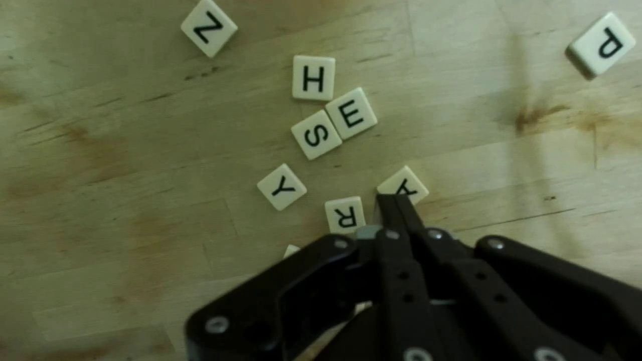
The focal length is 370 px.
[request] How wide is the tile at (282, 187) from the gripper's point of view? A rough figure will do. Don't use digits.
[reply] Two centimetres.
